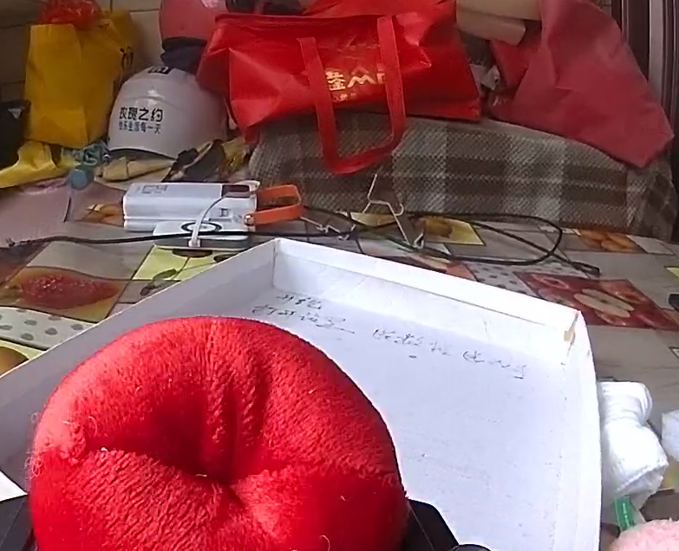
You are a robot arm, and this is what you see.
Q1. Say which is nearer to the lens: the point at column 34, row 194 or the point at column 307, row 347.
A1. point at column 307, row 347

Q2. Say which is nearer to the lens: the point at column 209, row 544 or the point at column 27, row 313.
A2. point at column 209, row 544

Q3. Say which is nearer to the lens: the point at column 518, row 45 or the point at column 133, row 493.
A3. point at column 133, row 493

